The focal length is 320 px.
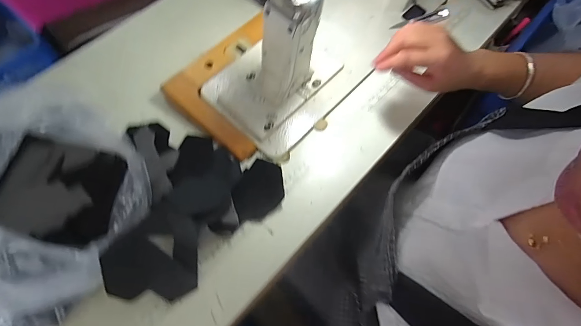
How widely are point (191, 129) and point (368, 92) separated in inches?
11.52

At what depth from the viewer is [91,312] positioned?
0.402 metres

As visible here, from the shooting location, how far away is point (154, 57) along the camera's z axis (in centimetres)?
63.8

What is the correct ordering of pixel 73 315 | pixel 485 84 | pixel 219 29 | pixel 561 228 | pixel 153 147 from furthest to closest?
1. pixel 219 29
2. pixel 153 147
3. pixel 485 84
4. pixel 73 315
5. pixel 561 228

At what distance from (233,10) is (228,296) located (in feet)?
1.797

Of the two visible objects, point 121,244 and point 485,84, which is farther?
point 485,84

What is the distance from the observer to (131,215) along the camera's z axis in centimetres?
40.0

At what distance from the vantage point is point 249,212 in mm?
442

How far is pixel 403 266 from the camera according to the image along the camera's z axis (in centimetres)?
30.6

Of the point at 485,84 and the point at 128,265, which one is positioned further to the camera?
the point at 485,84

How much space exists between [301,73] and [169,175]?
0.834ft

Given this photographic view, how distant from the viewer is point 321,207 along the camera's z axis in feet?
1.491

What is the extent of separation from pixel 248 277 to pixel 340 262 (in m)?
0.199

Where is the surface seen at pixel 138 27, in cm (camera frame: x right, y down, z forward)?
(-29.9, -26.8, 63.8)

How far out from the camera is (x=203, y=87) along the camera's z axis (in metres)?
0.518

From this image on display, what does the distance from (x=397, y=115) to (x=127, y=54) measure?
507mm

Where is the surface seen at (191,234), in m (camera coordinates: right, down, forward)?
(-0.128, 0.092, 0.420)

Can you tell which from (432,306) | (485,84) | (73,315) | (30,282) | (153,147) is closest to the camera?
(432,306)

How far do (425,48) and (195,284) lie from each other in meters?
0.411

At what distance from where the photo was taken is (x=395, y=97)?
0.532 meters

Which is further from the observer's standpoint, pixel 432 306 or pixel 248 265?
pixel 248 265

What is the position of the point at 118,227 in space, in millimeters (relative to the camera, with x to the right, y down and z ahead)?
(-205, 77, 387)

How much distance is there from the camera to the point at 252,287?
407mm
